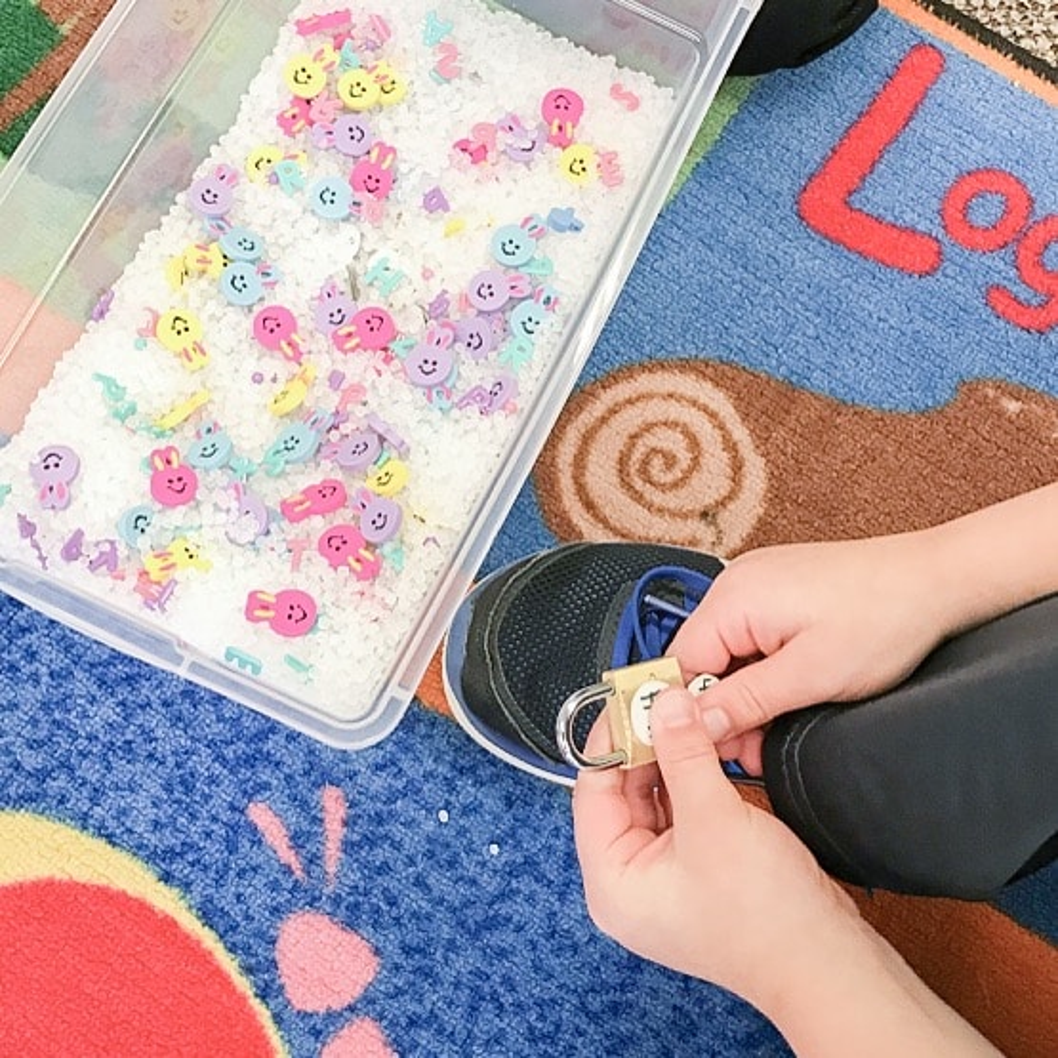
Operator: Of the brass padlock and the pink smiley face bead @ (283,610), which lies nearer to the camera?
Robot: The brass padlock
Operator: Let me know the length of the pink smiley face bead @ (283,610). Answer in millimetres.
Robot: Approximately 28 mm
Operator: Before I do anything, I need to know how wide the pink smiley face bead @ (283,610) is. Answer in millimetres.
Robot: Approximately 18 mm
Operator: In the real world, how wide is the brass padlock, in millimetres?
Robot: Approximately 31 mm
